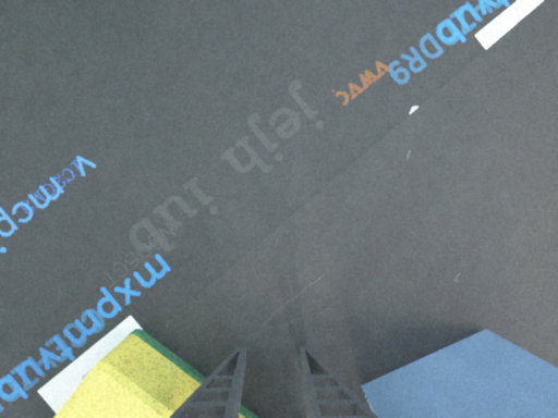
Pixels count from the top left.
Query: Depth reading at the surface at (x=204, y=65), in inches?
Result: 6.0 inches
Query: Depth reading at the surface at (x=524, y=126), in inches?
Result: 6.2 inches
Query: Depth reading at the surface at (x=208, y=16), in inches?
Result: 6.1 inches
